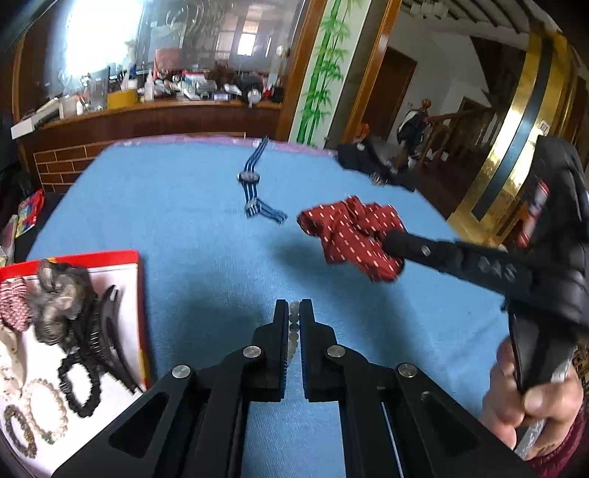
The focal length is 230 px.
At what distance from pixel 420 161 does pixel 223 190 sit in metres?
3.06

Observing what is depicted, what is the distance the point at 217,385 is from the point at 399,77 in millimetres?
5199

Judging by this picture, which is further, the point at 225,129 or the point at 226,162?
the point at 225,129

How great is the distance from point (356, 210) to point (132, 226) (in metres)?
0.30

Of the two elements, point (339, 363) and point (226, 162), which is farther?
point (226, 162)

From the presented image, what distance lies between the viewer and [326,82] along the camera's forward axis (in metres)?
0.75

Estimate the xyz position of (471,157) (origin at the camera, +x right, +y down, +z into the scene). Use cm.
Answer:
(245.4, -115.9, 233.0)

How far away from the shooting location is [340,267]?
1.026 feet

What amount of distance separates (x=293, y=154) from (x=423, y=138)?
283.9 centimetres

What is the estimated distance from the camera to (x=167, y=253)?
0.842 feet

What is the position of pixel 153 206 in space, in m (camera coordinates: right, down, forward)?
(-0.222, -0.053, 0.309)

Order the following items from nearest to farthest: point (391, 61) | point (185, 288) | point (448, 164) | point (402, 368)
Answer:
point (402, 368) < point (185, 288) < point (448, 164) < point (391, 61)

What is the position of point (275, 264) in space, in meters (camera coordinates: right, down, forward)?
(-0.024, 0.032, 0.290)

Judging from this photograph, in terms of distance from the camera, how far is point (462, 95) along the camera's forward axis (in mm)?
2915

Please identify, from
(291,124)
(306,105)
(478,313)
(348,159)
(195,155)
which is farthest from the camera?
(306,105)

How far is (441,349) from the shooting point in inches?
9.51

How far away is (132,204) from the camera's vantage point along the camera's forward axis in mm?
302

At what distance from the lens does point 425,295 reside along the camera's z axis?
312 mm

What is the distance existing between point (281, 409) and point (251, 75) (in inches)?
35.05

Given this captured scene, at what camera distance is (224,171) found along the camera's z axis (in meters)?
0.43

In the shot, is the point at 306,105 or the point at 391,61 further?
the point at 391,61

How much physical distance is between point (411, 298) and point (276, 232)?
22.5 centimetres

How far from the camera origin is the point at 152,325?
187 mm
